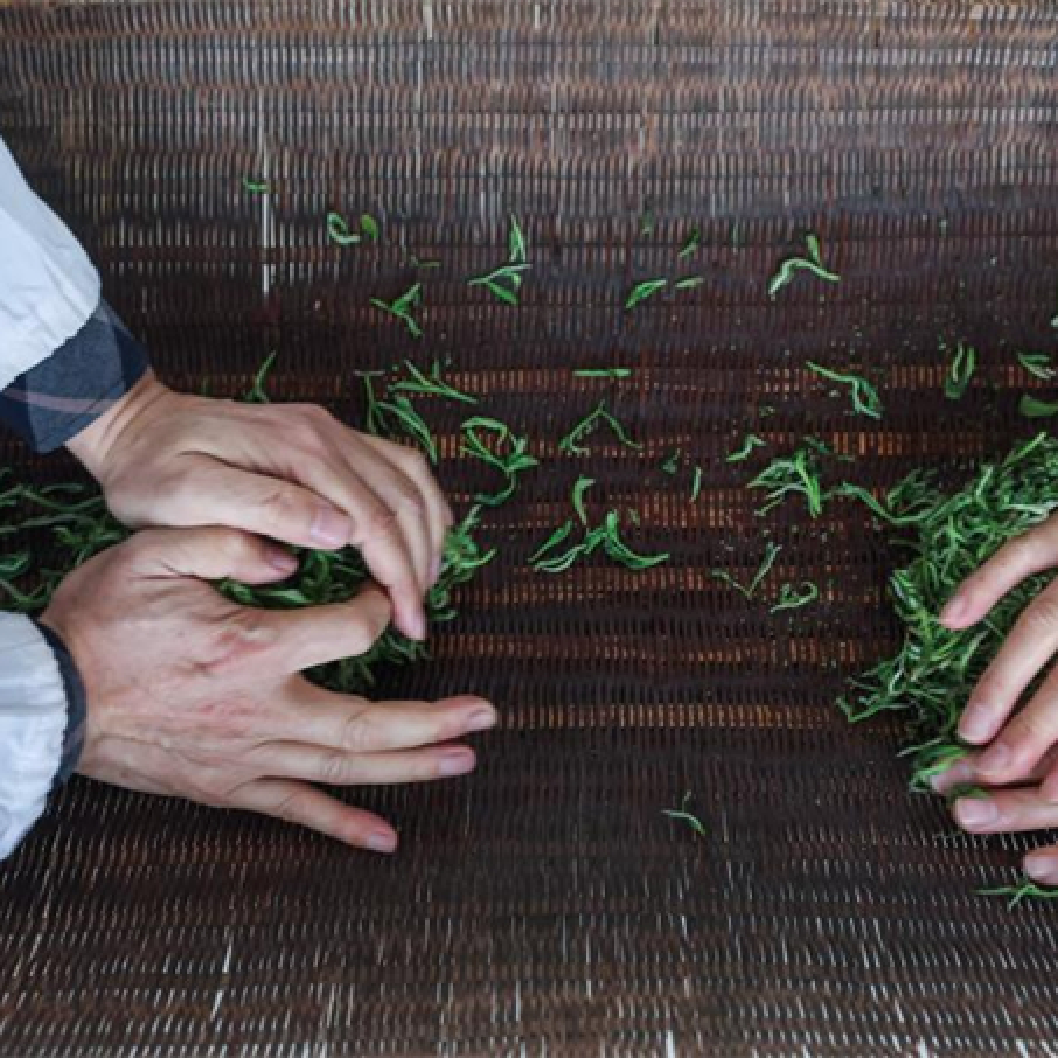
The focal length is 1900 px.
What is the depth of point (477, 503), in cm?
95.6
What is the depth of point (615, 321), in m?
0.983
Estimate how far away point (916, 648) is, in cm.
90.4
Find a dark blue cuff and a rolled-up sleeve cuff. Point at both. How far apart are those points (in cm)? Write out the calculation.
Dark blue cuff: at (68, 706), depth ≈ 80.7 cm
Rolled-up sleeve cuff: at (73, 381), depth ≈ 85.9 cm
Difference across the image ≈ 14.3 cm
Depth difference = 85.9 − 80.7 = 5.2 cm
Straight-line distance = √(difference across the image² + depth difference²) = √(14.3² + 5.2²) = 15.2 cm
